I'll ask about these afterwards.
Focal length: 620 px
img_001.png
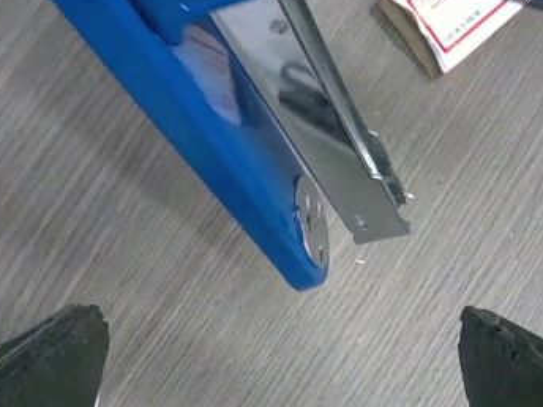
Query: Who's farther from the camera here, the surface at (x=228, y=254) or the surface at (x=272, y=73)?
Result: surface at (x=228, y=254)
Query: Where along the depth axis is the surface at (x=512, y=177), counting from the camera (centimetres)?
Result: 26.5
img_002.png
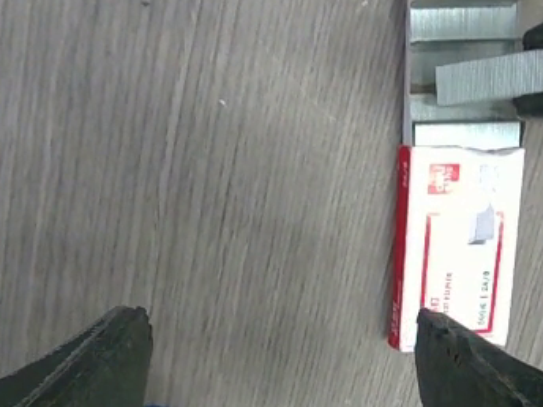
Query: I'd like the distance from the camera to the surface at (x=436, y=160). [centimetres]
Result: 19.3
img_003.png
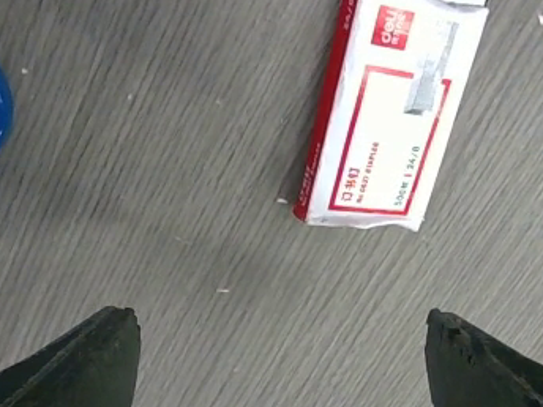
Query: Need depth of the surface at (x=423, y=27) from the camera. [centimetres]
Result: 16.5
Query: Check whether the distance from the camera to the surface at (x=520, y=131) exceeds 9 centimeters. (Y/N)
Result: Y.
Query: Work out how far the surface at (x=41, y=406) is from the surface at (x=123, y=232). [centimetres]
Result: 9.3
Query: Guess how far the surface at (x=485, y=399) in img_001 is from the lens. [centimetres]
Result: 12.6
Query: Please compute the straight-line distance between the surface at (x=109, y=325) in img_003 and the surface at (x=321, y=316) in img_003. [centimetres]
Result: 9.8
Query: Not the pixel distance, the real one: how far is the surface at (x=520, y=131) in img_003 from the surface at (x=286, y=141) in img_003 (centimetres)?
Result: 7.9
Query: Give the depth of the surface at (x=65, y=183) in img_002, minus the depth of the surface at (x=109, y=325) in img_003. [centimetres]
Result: 6.3
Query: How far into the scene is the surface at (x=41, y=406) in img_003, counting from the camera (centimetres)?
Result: 8.9
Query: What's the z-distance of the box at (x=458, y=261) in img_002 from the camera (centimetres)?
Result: 19.9
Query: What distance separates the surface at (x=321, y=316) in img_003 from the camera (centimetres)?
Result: 21.1
